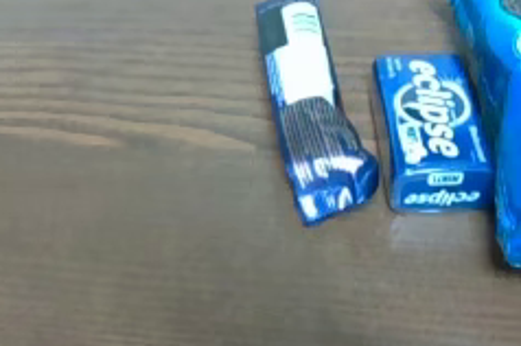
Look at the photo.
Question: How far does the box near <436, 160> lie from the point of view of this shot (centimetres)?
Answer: 27.1 centimetres.

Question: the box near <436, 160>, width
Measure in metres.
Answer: 0.040 metres.

